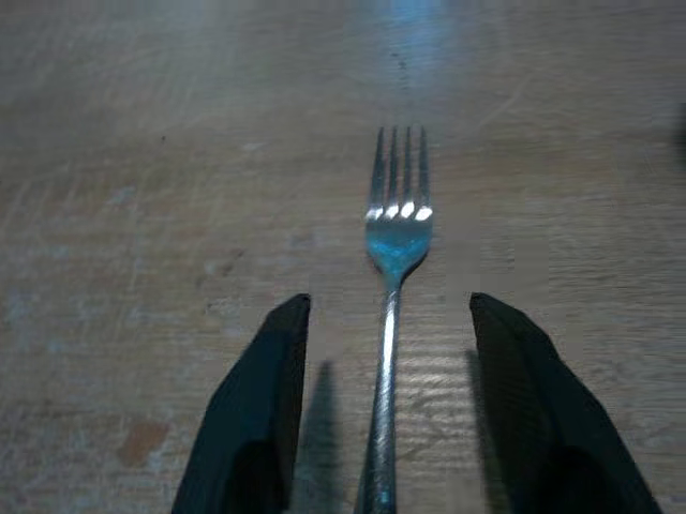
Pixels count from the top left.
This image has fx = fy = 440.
Looking at this photo, what's the depth of point (455, 25)? [centimetres]
21.3 cm.
Estimate the distance between the camera and the silver fork near (394, 246). [centimetres]
14.4 cm.
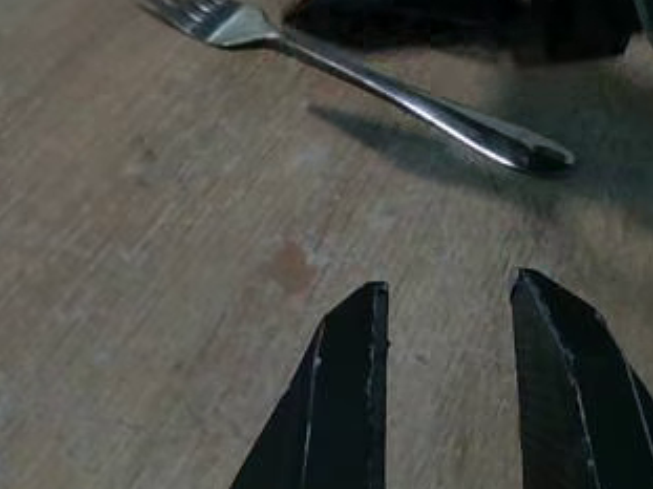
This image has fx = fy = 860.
Looking at this photo, what's the depth of the fork near (341, 72)? [centimetres]
28.8 cm.
Estimate the distance between the camera and point (336, 187). [centimetres]
26.8 cm.
